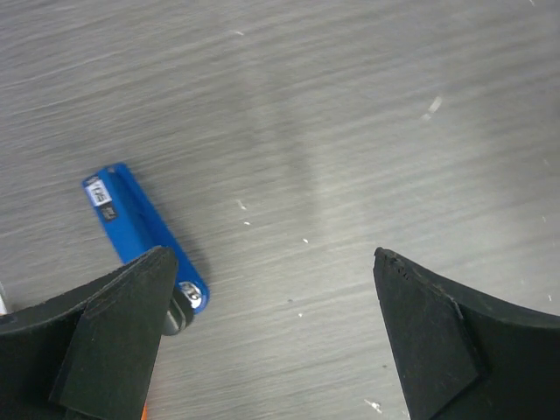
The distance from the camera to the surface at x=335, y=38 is 28.5 centimeters.
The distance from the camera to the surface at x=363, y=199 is 30.8 centimeters.
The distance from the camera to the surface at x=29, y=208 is 31.0 centimeters.
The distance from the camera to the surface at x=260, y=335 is 33.2 centimeters.
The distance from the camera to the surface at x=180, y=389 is 34.3 centimeters.
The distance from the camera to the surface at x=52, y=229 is 31.3 centimeters.
